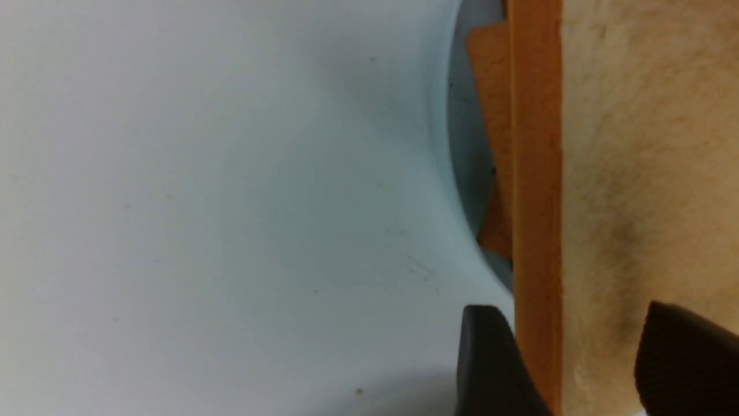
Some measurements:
Question: How far off is the spot at (x=290, y=290) from whoever took this picture?
Answer: 0.164 m.

Question: Tell me the distance between the spot at (x=231, y=163) and the spot at (x=264, y=131).
Answer: 0.014 m.

Question: The spot at (x=277, y=180) is how far from the camera?
Answer: 0.157 m.

Question: Tell me how far into the scene the spot at (x=231, y=163) sits, measured from the camera.
Answer: 0.150 m.

